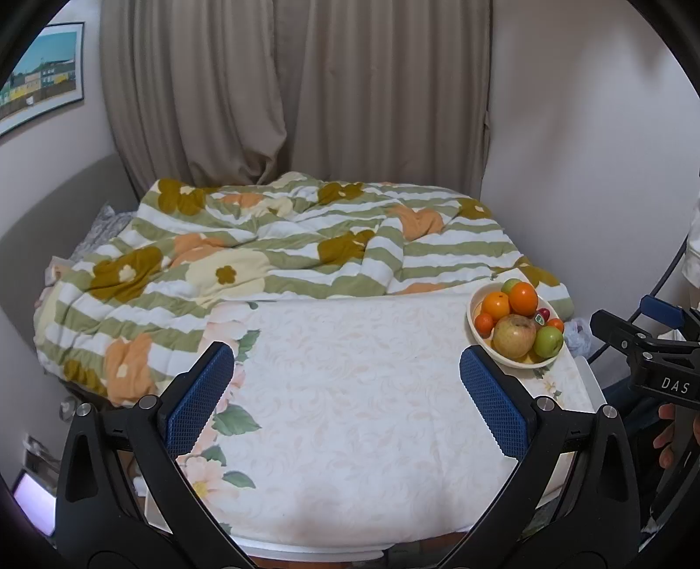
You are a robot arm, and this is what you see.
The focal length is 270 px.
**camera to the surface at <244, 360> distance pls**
Approx. 381 millimetres.

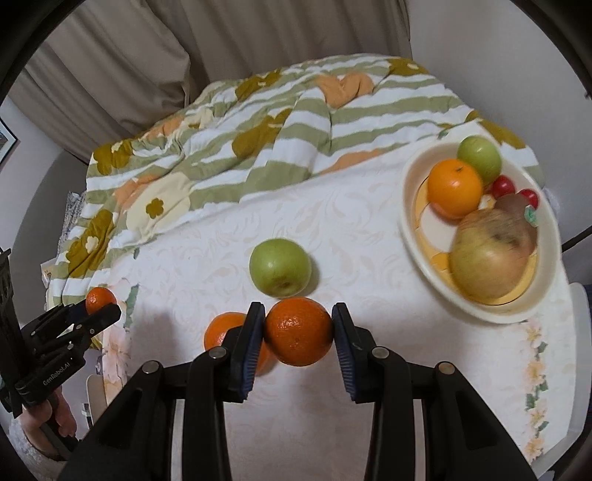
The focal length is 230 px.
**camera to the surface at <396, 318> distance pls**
Approx. 174 millimetres.

